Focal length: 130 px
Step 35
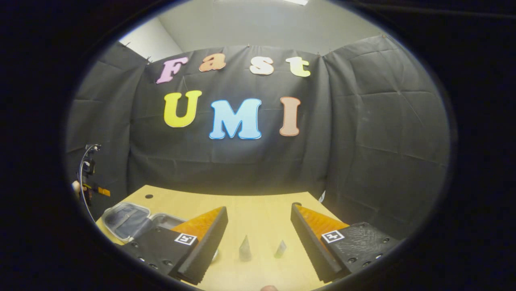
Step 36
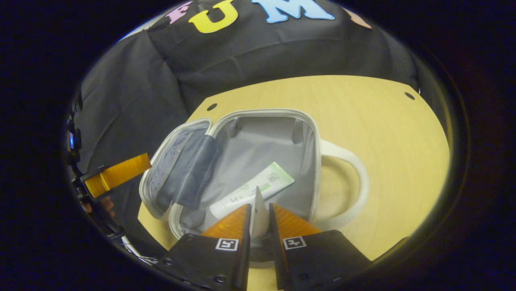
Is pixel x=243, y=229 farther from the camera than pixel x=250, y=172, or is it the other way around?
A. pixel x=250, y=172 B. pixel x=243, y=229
A.
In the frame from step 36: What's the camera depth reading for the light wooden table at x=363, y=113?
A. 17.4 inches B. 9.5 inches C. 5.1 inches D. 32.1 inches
B.
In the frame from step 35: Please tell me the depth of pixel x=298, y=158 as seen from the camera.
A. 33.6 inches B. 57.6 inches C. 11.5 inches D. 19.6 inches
A.
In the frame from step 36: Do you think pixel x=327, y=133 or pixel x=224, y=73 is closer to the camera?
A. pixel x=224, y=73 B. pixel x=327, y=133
B.
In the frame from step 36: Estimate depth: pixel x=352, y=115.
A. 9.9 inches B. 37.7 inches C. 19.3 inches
A.
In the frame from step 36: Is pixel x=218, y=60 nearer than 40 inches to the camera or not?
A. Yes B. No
A.
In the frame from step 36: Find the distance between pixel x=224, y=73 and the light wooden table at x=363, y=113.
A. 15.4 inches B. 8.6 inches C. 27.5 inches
C.
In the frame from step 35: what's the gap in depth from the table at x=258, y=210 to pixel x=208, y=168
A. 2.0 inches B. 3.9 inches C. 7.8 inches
C.
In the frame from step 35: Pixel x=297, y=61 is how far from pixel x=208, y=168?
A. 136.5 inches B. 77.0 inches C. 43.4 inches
C.
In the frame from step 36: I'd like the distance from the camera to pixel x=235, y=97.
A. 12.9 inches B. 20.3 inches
B.
